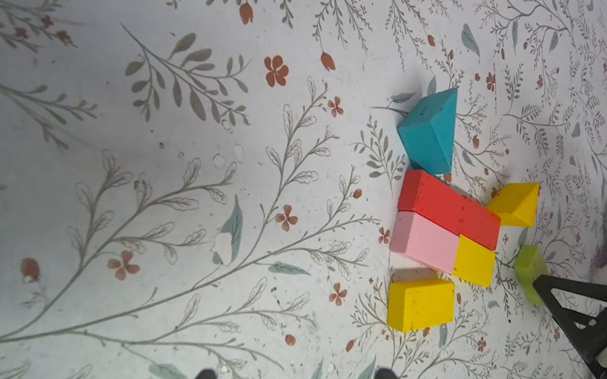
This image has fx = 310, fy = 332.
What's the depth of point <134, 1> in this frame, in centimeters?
14.6 centimeters.

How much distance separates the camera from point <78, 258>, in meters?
0.131 meters.

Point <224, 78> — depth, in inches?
6.6 inches.

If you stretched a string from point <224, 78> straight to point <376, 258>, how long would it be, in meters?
0.149 meters.

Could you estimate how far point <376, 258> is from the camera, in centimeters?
22.3 centimeters.

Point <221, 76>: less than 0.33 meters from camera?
Yes.

